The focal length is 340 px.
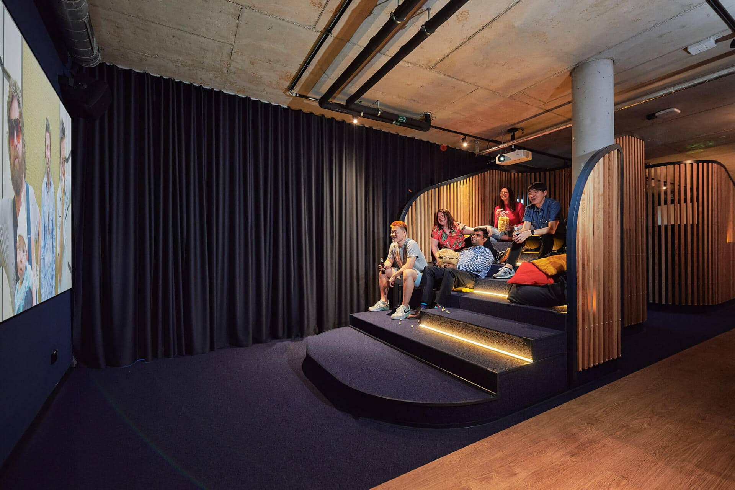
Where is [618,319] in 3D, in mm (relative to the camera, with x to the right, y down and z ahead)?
(2297, 680, 3094)

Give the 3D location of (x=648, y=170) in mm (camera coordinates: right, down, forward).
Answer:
(5045, -1331, 6082)

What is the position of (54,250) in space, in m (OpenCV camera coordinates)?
(-2.37, 0.04, 2.56)

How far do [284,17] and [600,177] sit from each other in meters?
2.96

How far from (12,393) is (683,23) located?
216 inches

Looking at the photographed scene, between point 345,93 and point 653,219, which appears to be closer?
point 345,93

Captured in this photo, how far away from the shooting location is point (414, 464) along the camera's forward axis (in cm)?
183

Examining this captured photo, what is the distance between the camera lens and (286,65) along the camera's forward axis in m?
3.48

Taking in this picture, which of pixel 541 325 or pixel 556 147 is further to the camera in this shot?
pixel 556 147

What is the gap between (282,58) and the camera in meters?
3.36

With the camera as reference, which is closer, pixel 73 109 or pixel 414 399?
pixel 414 399

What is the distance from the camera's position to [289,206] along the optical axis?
4395mm

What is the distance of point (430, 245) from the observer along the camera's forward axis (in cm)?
540

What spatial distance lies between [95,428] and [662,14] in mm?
5243

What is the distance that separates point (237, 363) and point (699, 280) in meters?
7.28

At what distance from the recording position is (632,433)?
2055 mm

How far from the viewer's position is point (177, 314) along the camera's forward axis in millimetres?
3666

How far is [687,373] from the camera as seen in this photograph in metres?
2.93

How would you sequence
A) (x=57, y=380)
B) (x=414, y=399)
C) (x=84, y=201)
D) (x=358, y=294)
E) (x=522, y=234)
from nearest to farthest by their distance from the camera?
(x=414, y=399)
(x=57, y=380)
(x=84, y=201)
(x=522, y=234)
(x=358, y=294)

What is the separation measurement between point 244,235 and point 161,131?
1.38 metres

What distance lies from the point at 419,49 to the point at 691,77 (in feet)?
10.4

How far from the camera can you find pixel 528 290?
121 inches

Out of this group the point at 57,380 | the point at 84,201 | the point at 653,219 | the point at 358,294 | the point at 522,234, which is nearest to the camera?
the point at 57,380
